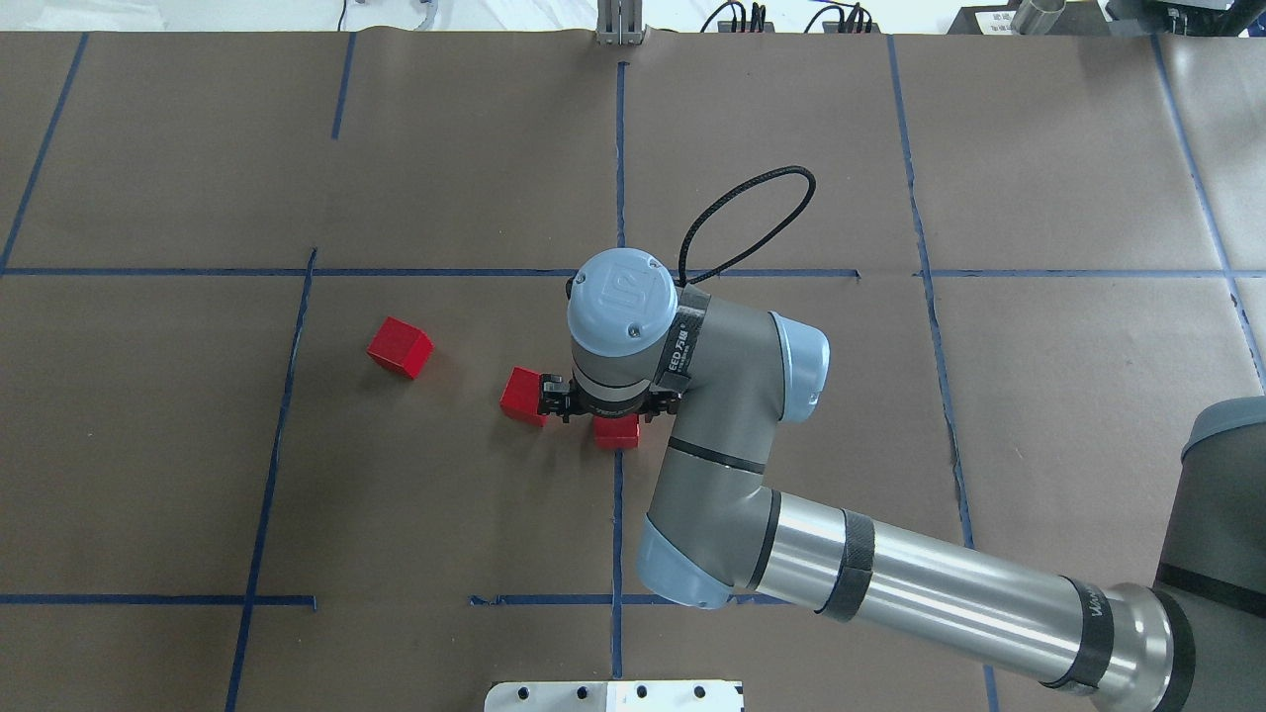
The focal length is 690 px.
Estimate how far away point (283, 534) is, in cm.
77.7
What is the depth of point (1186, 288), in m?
0.896
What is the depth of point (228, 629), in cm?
74.0
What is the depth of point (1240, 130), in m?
0.990
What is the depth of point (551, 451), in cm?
81.6
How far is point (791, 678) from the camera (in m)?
0.731
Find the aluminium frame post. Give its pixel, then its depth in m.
(618, 22), 0.990 m
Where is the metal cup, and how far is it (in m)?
(1032, 17), 1.078 m
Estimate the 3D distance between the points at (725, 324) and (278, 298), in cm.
65.4
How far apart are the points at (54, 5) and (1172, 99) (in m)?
1.784
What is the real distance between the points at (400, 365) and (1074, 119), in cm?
98.4
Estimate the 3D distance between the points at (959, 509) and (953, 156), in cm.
49.4
